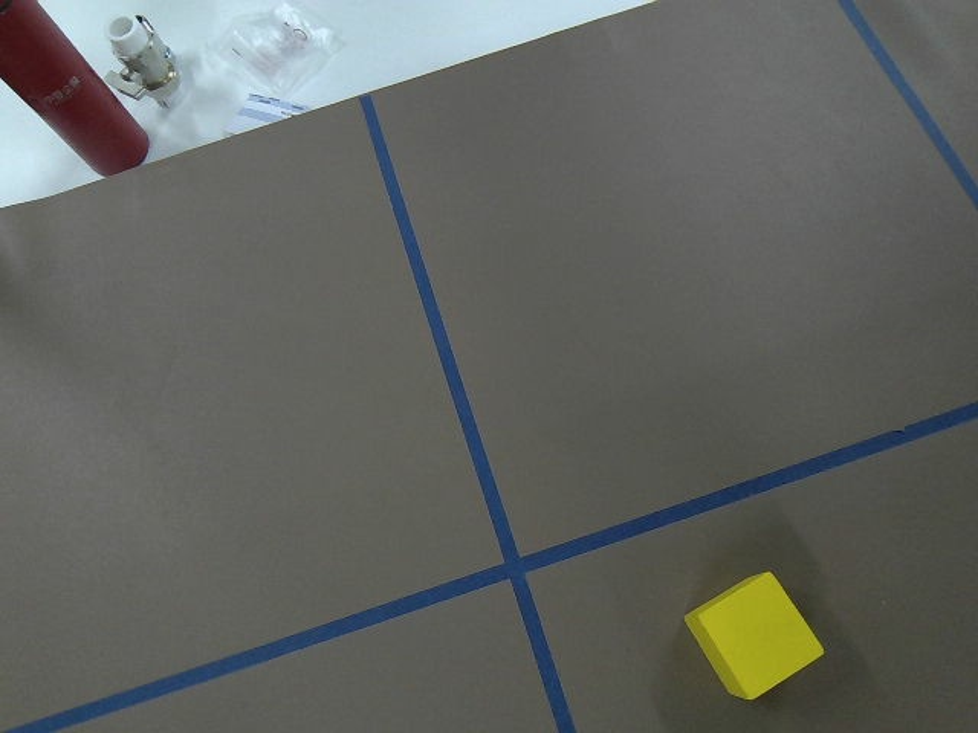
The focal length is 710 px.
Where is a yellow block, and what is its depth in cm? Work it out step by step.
Pixel: (754, 632)
Opposite edges: (709, 665), (797, 607)
Size in pixels = √((797 - 709)² + (665 - 607)²) = 105 px
Physical size ≈ 6.3 cm
Depth = focal length · physical size / size in pixels = 710 · 6.3 / 105 = 42.6 cm
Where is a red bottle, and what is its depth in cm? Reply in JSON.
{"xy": [68, 96], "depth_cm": 61.4}
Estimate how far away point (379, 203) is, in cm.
55.8
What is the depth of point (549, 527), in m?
0.466
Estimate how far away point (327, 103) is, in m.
0.702
